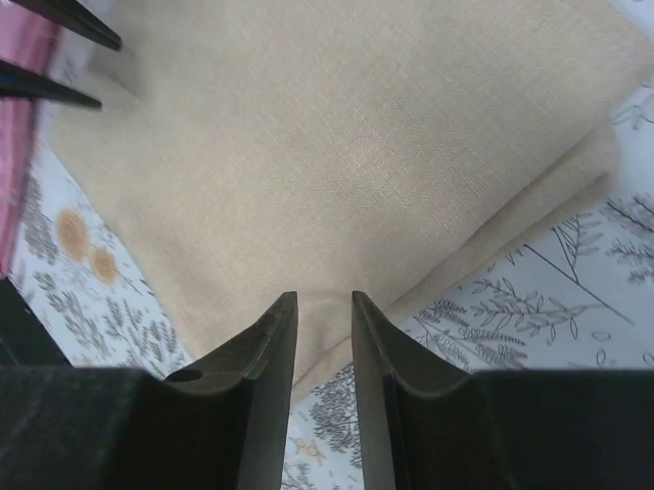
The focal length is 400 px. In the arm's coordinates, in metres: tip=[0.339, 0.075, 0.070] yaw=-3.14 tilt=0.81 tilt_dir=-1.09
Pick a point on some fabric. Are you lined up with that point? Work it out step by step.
Fabric: at (317, 148)
Spot straight below the gripper: (378, 268)
Error right in the picture ≈ -0.034 m
Error up in the picture ≈ 0.059 m
Picture right, in the arm's axes = (cos(yaw), sin(yaw)) = (cos(-3.14), sin(-3.14)) = (-1.000, -0.002)
Picture up, in the arm's axes = (-sin(yaw), cos(yaw)) = (0.002, -1.000)
Move = error right · picture right + error up · picture up = -0.034 · (-1.000, -0.002) + 0.059 · (0.002, -1.000) = (0.034, -0.059) m
Target = tip + move = (0.339, 0.075) + (0.034, -0.059) = (0.373, 0.016) m
Length of the move = √(0.034² + (-0.059)²) = 0.068 m
Lined up (within 0.02 m)? 0.068 ≥ 0.02, so no
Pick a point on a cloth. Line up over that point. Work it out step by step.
Cloth: at (26, 33)
Spot straight below the gripper: (378, 268)
Error right in the picture ≈ -0.238 m
Error up in the picture ≈ 0.138 m
Picture right, in the arm's axes = (cos(yaw), sin(yaw)) = (cos(-3.14), sin(-3.14)) = (-1.000, -0.002)
Picture up, in the arm's axes = (-sin(yaw), cos(yaw)) = (0.002, -1.000)
Move = error right · picture right + error up · picture up = -0.238 · (-1.000, -0.002) + 0.138 · (0.002, -1.000) = (0.238, -0.138) m
Target = tip + move = (0.339, 0.075) + (0.238, -0.138) = (0.577, -0.063) m
Length of the move = √(0.238² + (-0.138)²) = 0.275 m
Lined up to begin with (within 0.02 m)? 0.275 ≥ 0.02, so no
